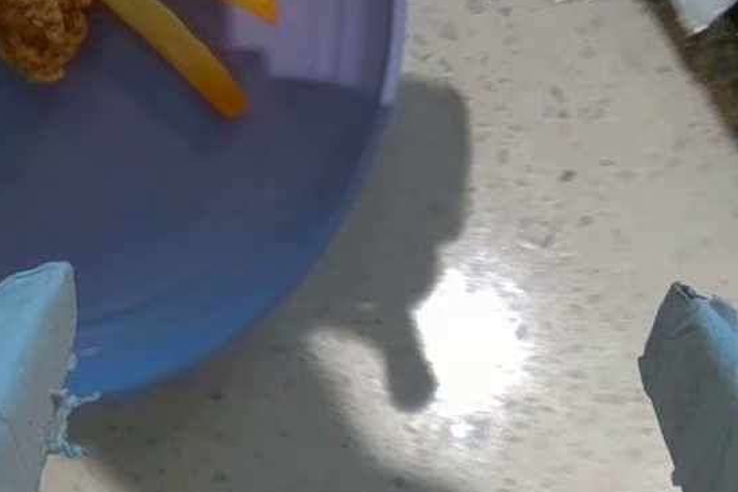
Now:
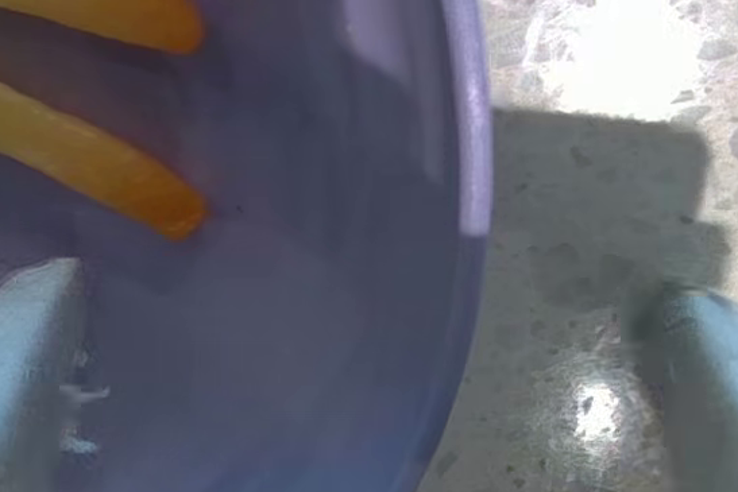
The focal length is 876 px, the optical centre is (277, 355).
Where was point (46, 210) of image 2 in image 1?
[155, 92]
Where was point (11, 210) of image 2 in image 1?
[136, 86]
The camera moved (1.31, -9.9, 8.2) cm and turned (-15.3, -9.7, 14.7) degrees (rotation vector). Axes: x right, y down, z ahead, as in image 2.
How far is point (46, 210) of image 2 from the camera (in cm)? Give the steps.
Same point in image 1: (155, 92)
Lens distortion: small
With the camera's turn undone = (155, 92) rotated by (15.3, 9.7, -14.7) degrees = (196, -156)
Shift in y = -156 - 210 = -366 px
Pixels from centre = -156 - 355 = -511 px
Depth = (focal length * move down - pixels from centre * move ahead) / shift = (876 * (-9.9) - (-511) * 8.2) / (-366) = (-8672.4 - (-4190.2)) / (-366) = -4482.2 / (-366) = 12.2 cm
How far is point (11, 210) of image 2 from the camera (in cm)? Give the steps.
Same point in image 1: (136, 86)
Lens distortion: small
With the camera's turn undone = (136, 86) rotated by (15.3, 9.7, -14.7) degrees = (175, -156)
Shift in y = -156 - 210 = -366 px
Pixels from centre = -156 - 355 = -511 px
Depth = (focal length * move down - pixels from centre * move ahead) / shift = (876 * (-9.9) - (-511) * 8.2) / (-366) = (-8672.4 - (-4190.2)) / (-366) = -4482.2 / (-366) = 12.2 cm
